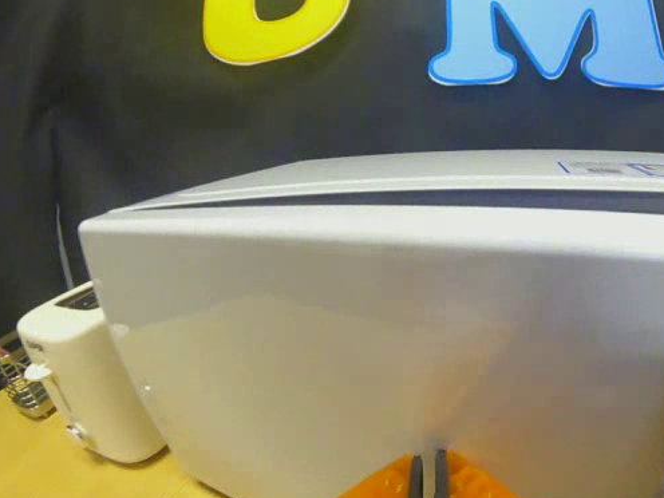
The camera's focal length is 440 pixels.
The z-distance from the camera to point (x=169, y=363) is 21.0 centimeters.
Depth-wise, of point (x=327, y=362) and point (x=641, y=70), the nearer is point (x=327, y=362).
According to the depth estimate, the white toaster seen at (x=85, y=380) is 29.3 centimeters from the camera.
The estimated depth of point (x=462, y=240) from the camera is 10.4 centimeters.
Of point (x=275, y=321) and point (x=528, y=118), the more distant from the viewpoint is point (x=528, y=118).
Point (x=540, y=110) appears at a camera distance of 46.8 centimeters.
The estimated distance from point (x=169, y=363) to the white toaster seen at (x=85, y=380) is 14.8 centimeters.
